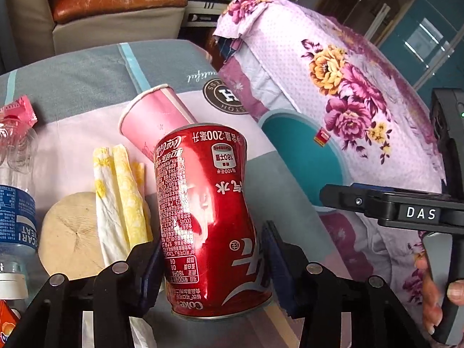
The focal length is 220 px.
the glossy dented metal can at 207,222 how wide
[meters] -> around 0.042 m
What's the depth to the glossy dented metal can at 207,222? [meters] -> around 0.090 m
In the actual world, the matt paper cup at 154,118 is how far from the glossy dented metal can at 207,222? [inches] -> around 5.1 in
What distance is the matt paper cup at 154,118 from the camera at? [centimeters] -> around 18.6 cm
